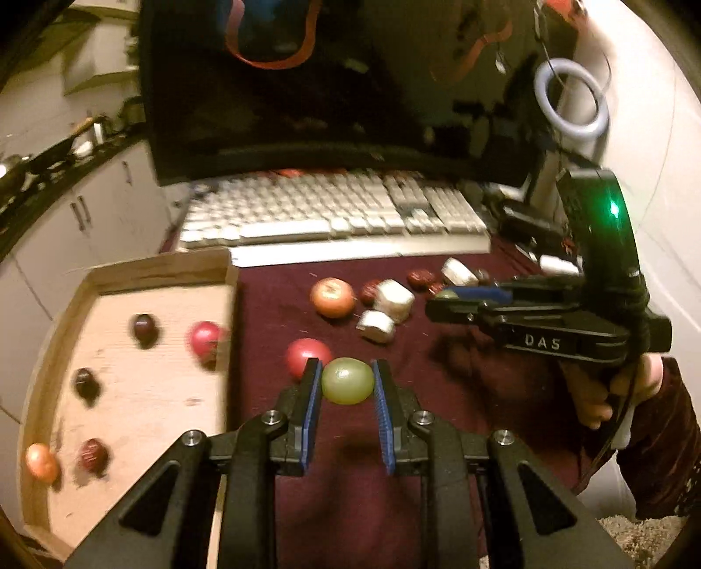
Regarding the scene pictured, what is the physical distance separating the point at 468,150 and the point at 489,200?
106 millimetres

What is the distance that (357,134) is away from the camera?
0.338 m

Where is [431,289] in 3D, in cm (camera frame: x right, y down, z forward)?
(8.1, -0.6, 25.3)

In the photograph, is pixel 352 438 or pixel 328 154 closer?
pixel 352 438

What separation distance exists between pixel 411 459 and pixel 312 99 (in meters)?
0.381

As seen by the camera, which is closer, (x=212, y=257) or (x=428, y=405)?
(x=428, y=405)

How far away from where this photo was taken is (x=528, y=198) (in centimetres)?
38.6

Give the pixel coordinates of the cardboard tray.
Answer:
[53,350]

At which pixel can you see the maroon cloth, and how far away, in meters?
[347,474], 0.142 meters

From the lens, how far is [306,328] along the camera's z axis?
0.222m

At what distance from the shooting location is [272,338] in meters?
0.211

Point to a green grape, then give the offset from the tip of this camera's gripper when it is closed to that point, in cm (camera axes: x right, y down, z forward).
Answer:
(347, 380), offset (0.0, -0.2, -3.0)

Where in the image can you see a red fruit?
(307, 356)

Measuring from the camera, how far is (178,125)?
256 mm

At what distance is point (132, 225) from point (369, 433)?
1.387m

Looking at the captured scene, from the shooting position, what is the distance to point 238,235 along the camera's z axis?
0.901 feet

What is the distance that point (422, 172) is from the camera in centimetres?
40.6

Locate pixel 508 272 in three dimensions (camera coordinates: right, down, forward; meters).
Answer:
(0.212, -0.032, 0.311)

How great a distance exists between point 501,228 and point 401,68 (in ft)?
0.929

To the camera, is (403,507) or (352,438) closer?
(403,507)

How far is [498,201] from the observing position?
431mm
